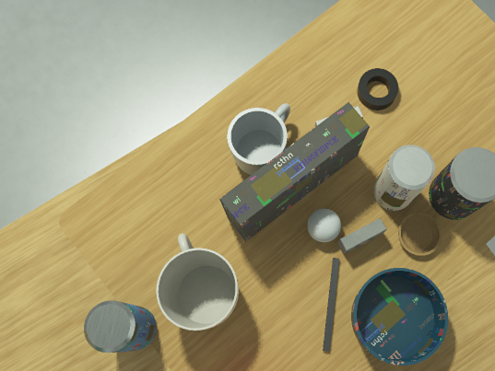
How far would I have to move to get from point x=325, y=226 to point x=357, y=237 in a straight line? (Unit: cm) 4 cm
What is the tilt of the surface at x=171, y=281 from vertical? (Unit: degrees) 5 deg
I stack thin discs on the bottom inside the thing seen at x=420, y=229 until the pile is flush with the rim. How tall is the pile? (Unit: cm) 1 cm
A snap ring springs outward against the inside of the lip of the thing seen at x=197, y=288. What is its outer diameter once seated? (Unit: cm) 8 cm
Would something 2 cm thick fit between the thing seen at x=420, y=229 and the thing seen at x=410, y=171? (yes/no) No
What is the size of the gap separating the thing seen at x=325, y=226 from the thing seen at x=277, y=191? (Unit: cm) 3 cm
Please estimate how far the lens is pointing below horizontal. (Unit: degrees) 77 deg
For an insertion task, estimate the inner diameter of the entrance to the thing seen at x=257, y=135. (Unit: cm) 7 cm
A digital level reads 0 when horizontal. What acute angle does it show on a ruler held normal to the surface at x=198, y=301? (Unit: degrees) 90 deg
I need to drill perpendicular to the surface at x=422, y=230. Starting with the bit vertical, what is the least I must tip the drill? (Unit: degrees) 0 deg
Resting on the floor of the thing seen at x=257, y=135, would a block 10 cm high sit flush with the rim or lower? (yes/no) No
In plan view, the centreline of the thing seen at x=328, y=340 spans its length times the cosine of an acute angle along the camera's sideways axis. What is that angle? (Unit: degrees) 82 deg
